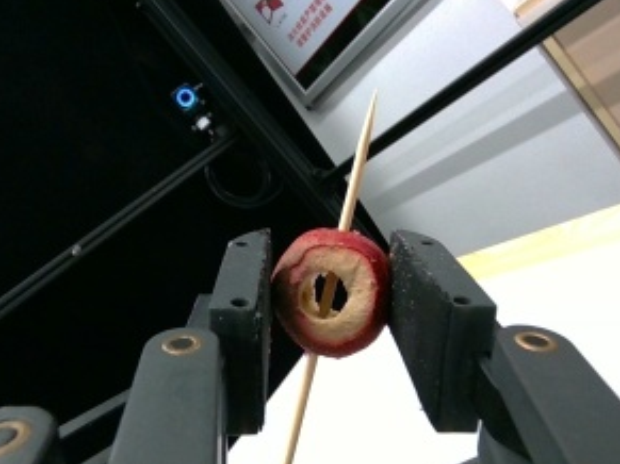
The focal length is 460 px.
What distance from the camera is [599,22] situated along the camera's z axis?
4.056 feet

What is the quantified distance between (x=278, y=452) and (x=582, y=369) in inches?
17.36

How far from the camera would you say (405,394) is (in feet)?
1.26

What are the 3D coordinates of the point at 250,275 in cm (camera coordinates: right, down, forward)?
(-1.1, 0.8, 8.5)

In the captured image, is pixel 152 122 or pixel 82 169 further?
pixel 152 122

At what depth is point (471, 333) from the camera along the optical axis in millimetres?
73

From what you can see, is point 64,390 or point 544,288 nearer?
point 544,288

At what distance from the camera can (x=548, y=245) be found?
0.45 metres

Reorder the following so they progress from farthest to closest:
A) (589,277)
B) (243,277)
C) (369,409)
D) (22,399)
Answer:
(22,399) → (369,409) → (589,277) → (243,277)

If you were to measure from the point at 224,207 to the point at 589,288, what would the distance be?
1.29 m

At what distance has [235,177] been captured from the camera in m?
1.58

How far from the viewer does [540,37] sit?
0.99 meters

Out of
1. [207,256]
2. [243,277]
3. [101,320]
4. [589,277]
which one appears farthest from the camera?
[207,256]

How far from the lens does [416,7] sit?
4.633 ft

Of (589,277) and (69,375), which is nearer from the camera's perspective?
(589,277)

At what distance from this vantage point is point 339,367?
0.52m

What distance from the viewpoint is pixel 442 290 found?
76mm

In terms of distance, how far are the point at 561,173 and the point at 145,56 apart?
4.452 feet

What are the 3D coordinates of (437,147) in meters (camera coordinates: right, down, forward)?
(0.441, -0.291, 1.624)

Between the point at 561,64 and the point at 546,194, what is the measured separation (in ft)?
1.31

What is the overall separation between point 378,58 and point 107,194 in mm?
966

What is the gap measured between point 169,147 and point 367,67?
71.6cm

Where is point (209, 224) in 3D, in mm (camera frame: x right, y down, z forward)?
(-321, -23, 1474)
